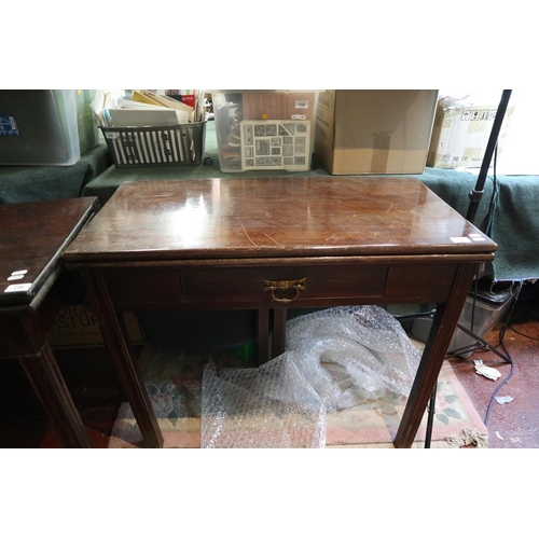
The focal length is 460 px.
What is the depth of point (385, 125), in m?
1.335
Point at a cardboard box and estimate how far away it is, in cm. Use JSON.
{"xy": [374, 130], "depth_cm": 134.6}
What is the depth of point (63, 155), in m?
1.377
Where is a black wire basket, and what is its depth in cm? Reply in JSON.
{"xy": [156, 144], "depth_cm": 143.6}
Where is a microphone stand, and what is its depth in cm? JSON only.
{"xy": [470, 216], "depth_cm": 123.7}
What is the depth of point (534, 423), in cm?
137.8
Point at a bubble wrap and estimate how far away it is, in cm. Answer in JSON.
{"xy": [308, 379], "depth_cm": 144.3}
